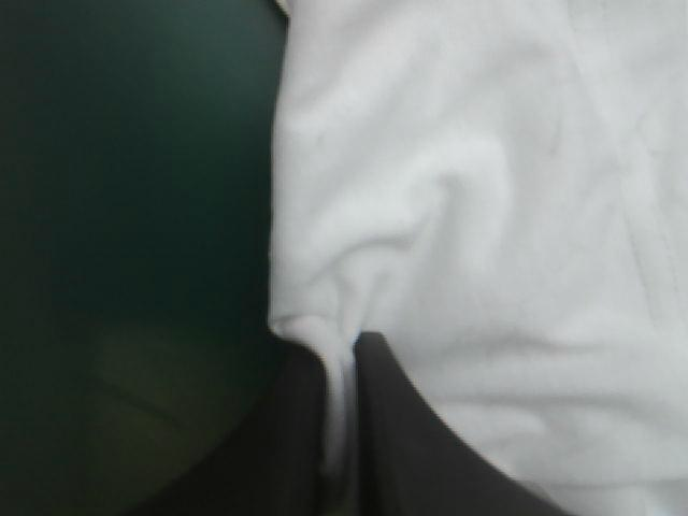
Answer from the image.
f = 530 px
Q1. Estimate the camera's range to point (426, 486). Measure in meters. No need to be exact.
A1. 0.06 meters.

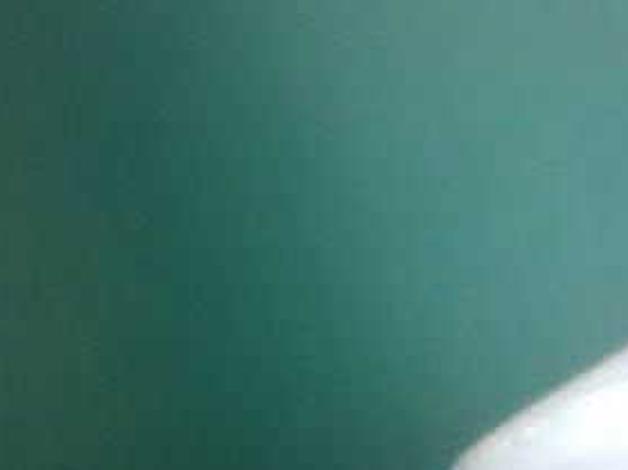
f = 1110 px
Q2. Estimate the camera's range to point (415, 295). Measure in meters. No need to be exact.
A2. 0.22 meters.

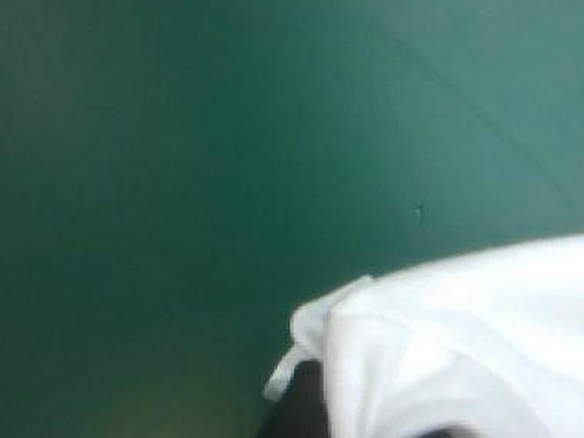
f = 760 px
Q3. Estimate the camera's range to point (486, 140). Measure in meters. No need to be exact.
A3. 0.22 meters.

